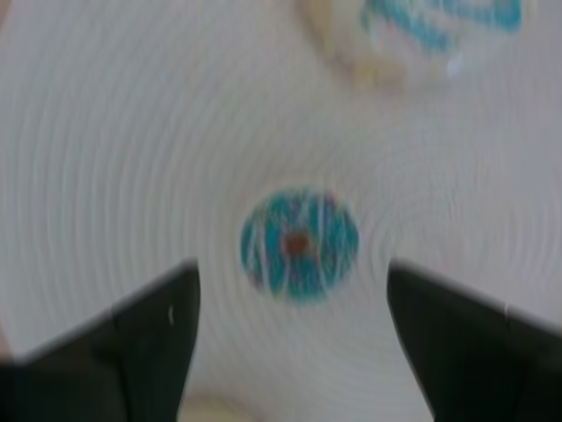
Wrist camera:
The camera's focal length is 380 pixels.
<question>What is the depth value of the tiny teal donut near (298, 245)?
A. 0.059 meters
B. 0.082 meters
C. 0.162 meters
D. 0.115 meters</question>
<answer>C</answer>
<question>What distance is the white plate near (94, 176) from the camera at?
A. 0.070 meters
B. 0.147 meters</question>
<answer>B</answer>
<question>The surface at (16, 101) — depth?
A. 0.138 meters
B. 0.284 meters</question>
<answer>A</answer>
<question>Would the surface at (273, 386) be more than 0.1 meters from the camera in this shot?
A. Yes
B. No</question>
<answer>A</answer>
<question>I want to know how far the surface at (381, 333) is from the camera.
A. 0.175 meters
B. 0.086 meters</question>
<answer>A</answer>
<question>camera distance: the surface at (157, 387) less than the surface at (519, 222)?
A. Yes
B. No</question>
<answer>A</answer>
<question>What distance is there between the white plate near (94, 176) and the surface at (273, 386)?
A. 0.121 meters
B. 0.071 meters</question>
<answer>A</answer>
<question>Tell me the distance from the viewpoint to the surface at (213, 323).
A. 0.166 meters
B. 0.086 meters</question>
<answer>A</answer>
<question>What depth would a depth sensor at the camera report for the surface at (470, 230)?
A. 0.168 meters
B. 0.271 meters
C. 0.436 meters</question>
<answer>A</answer>
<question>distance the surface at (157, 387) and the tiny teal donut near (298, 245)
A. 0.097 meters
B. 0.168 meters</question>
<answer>A</answer>
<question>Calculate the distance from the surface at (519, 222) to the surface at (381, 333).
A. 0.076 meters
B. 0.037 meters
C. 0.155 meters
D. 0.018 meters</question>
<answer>A</answer>
